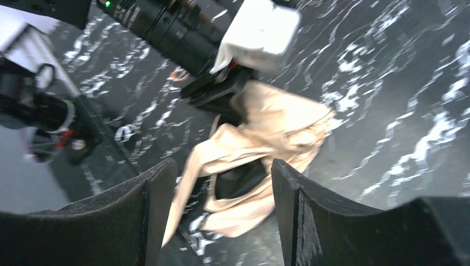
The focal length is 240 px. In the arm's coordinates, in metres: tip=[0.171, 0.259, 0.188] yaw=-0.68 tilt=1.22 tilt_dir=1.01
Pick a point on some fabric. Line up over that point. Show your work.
Fabric: pixel (281, 134)
Spot straight below the gripper: (265, 188)
Offset right in the image ~ 0.025 m
Offset up in the image ~ 0.055 m
Image right, in the arm's axes = (cos(yaw), sin(yaw)) = (cos(-0.68), sin(-0.68)) = (0.778, -0.629)
Image up, in the arm's axes = (-sin(yaw), cos(yaw)) = (0.629, 0.778)
Move = offset right * image right + offset up * image up = 0.025 * (0.778, -0.629) + 0.055 * (0.629, 0.778) = (0.054, 0.027) m
Target = tip + move = (0.171, 0.259) + (0.054, 0.027) = (0.225, 0.286) m
Distance to move = sqrt(0.054**2 + 0.027**2) = 0.060 m
Lined up before the move (within 0.02 m)? 0.060 >= 0.02, so no
